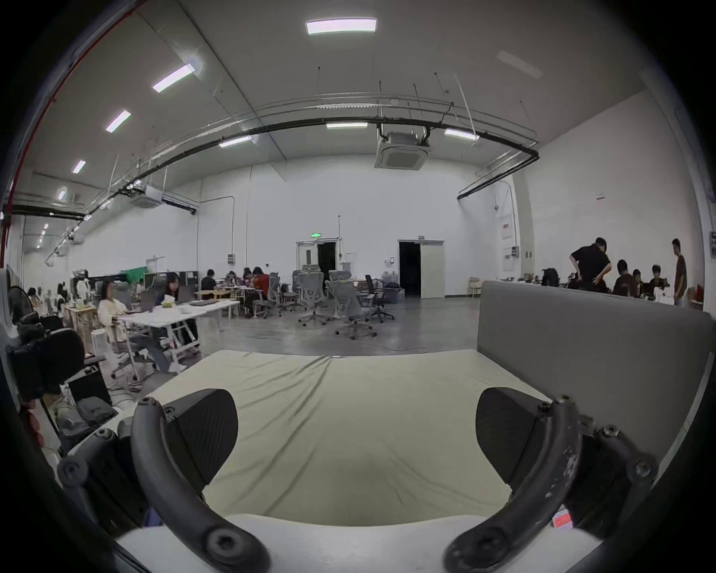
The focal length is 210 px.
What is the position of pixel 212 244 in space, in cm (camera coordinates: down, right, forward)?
(-152.8, -518.0, 634.3)

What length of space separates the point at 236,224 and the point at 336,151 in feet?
13.569

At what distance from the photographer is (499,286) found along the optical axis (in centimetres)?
116.9

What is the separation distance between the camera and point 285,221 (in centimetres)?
644.9

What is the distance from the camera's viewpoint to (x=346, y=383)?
40.98 inches

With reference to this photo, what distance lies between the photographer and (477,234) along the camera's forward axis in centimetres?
659.8

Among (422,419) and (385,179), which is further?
(385,179)

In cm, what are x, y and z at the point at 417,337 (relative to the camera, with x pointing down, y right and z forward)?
(80.1, 93.8, 320.7)

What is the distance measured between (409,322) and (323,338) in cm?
179.7

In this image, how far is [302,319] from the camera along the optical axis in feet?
14.400

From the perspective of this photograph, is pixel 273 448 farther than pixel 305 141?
No

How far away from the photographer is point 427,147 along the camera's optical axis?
318.3 cm

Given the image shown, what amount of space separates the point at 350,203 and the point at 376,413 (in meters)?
6.549

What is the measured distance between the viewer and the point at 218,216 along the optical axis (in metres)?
6.241

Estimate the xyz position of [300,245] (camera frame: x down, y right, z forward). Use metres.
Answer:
(-1.327, -1.832, 6.514)

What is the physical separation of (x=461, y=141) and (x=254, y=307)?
23.639 ft

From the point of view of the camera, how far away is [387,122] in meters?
3.028

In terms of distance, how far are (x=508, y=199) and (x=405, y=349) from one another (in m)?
6.562

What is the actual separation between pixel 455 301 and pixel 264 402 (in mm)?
6333

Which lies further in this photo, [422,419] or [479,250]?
[479,250]

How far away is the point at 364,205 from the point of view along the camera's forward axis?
21.316ft
